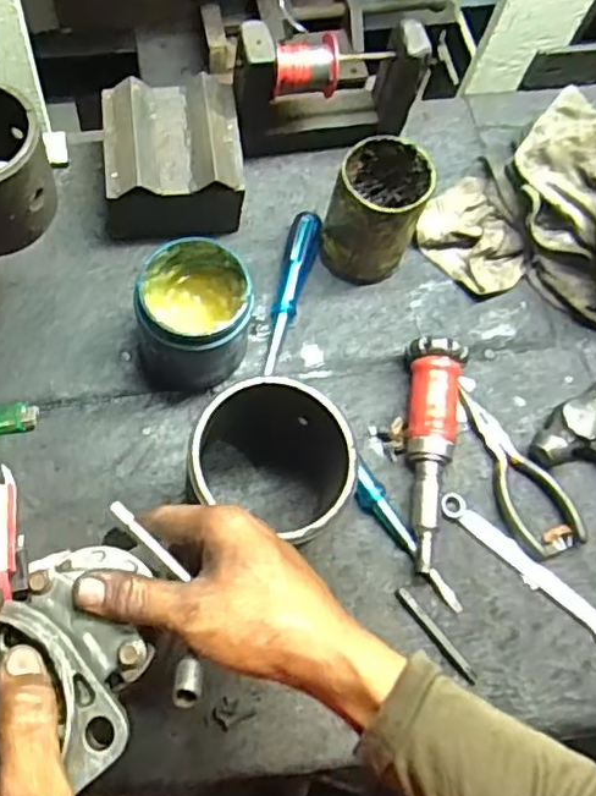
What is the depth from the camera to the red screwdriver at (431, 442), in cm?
56.3
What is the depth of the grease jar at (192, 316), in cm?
58.1
